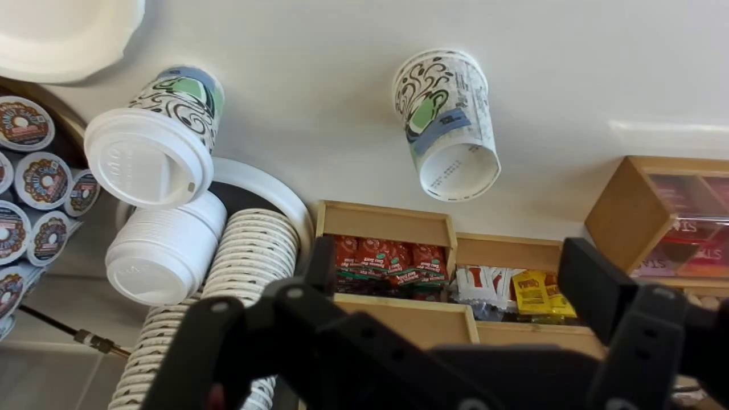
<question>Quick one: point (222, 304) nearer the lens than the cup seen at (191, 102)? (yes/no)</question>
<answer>Yes</answer>
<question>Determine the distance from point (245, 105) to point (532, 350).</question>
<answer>Close to 378 millimetres.</answer>
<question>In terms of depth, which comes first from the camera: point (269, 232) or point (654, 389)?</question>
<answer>point (654, 389)</answer>
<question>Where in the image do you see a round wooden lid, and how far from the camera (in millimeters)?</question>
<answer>I don't see any round wooden lid in this image.</answer>
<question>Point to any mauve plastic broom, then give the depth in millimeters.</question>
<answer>No mauve plastic broom in view, so I can't say.</answer>
